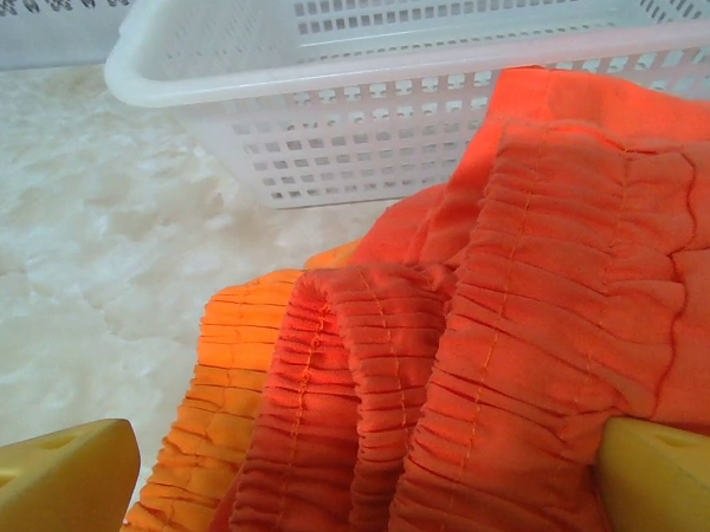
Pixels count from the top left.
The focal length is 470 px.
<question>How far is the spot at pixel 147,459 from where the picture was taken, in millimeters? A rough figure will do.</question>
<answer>197 mm</answer>
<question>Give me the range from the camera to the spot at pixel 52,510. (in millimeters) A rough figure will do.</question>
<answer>70 mm</answer>
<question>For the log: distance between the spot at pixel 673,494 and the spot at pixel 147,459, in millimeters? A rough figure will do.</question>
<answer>193 mm</answer>
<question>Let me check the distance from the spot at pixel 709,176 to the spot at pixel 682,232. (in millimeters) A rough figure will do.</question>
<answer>13 mm</answer>
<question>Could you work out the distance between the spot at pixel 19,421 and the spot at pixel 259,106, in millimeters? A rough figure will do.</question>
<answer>182 mm</answer>
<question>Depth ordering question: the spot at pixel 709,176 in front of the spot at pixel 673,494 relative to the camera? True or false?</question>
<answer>false</answer>
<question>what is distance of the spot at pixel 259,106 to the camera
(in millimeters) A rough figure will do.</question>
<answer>192 mm</answer>
